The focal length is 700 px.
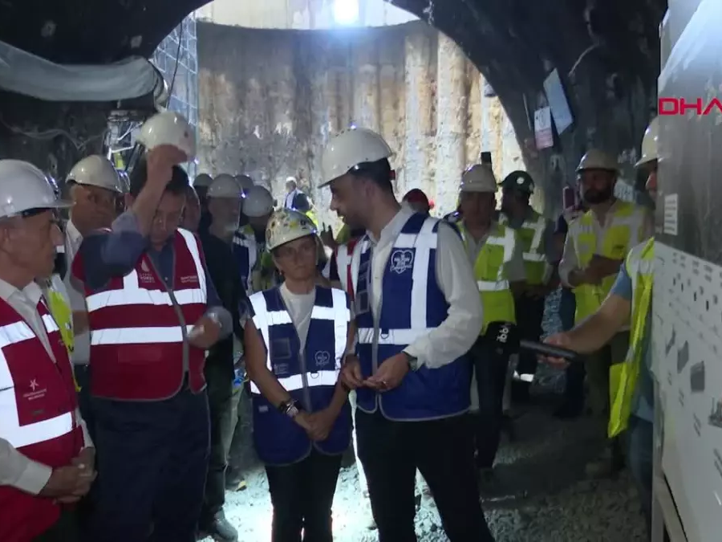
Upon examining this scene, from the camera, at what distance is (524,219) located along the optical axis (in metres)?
6.20

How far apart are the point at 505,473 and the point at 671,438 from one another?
3.49m

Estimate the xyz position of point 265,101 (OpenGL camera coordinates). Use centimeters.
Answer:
(-260, 459, -1915)

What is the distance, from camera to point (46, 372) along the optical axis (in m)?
2.19

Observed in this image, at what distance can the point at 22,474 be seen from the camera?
2092mm

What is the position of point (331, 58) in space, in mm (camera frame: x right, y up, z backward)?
(-791, 5785, -19143)

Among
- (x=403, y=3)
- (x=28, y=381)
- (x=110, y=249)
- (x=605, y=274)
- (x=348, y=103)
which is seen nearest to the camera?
(x=28, y=381)

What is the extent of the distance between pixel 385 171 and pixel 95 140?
624 centimetres

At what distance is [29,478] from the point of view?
6.93 feet

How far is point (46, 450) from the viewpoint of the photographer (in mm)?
2213

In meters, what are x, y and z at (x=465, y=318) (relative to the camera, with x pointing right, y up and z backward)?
(0.40, -0.18, -2.65)

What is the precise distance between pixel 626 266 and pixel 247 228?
149 inches

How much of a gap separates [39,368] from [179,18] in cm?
757

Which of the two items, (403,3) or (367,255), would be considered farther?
(403,3)

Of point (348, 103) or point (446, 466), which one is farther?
point (348, 103)

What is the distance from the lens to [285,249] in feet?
10.4

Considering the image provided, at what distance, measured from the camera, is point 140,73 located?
728 centimetres

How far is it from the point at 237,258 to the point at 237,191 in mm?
526

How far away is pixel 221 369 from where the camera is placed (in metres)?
4.35

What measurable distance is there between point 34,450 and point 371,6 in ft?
62.0

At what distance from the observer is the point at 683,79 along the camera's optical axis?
1.47 metres

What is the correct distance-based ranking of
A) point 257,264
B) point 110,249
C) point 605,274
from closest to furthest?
point 110,249 → point 605,274 → point 257,264
